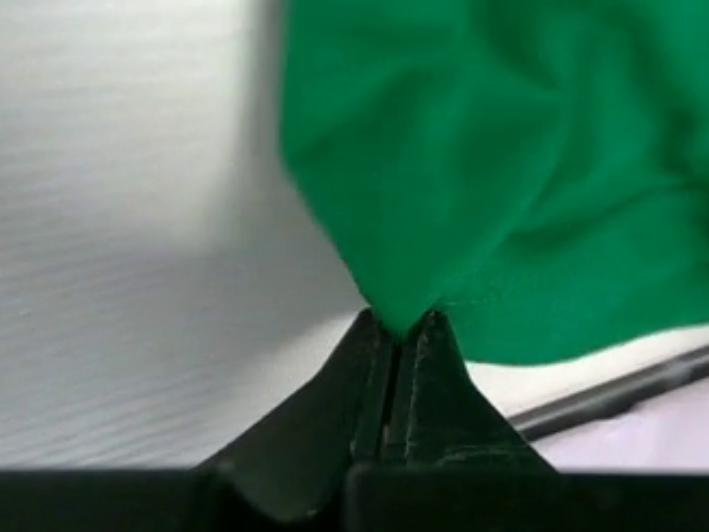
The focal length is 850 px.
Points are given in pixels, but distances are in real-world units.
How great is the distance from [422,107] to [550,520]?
0.13 meters

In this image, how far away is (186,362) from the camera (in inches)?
6.84

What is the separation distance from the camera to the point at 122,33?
13.0cm

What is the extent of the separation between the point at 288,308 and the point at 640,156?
8.7cm

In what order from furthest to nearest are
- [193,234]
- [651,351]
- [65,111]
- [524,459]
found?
[651,351] → [193,234] → [65,111] → [524,459]

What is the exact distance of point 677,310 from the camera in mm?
226

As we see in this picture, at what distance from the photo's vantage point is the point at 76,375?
0.16 metres

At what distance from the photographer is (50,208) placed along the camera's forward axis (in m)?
0.14

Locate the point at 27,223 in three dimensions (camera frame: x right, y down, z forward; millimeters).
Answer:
(-52, -7, 142)

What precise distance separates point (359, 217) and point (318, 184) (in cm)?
1.0

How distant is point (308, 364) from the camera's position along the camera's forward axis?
0.622ft

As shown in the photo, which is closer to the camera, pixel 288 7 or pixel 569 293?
pixel 288 7

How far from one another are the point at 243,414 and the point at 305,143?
0.07 meters

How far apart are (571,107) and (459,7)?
35mm

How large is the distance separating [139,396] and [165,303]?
23 millimetres

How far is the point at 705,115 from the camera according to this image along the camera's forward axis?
18.7cm

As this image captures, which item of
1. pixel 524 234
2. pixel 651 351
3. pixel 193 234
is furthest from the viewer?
pixel 651 351

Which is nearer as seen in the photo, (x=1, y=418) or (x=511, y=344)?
(x=1, y=418)

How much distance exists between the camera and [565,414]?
0.25 meters

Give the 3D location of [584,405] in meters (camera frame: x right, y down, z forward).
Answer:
(0.070, 0.042, 0.252)

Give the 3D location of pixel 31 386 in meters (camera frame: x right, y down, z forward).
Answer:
(-0.058, 0.022, 0.161)

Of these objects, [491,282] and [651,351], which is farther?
[651,351]

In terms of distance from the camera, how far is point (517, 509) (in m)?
0.03
